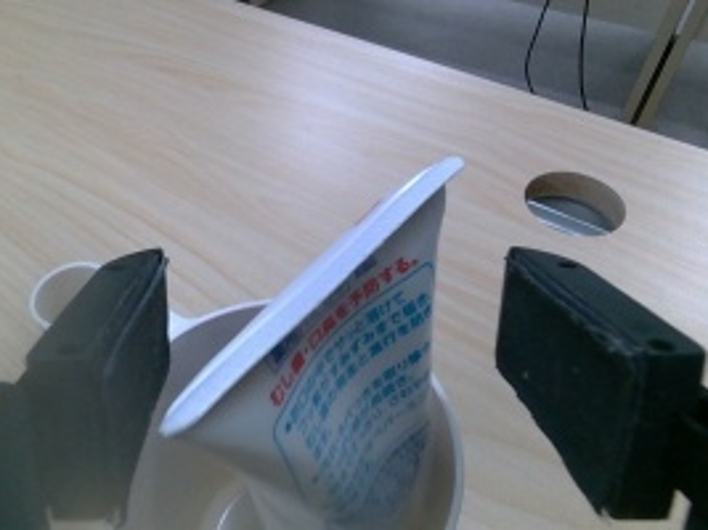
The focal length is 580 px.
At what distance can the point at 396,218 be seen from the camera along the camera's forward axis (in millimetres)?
84

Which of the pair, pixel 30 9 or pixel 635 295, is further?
pixel 30 9

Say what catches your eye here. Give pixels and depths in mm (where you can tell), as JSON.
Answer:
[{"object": "mug", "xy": [173, 520]}, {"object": "white toothpaste tube", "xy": [354, 367], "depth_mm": 89}]

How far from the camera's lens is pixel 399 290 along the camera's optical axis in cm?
9.0

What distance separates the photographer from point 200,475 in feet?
0.56

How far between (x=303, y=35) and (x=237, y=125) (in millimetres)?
121

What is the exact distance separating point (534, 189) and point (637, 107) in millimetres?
1164

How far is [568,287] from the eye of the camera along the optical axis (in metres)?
0.09

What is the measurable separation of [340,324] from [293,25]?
1.360 ft

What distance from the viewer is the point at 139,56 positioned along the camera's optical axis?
414 mm

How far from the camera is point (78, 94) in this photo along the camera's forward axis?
38.2 cm

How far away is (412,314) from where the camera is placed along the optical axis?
0.09 metres

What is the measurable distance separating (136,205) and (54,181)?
0.195 feet

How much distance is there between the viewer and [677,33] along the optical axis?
1.21m

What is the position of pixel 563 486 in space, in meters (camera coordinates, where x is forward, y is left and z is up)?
(0.218, -0.074, -0.079)

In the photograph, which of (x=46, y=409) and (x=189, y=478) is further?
(x=189, y=478)

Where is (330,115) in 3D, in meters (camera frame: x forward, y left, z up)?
(0.365, 0.016, 0.095)
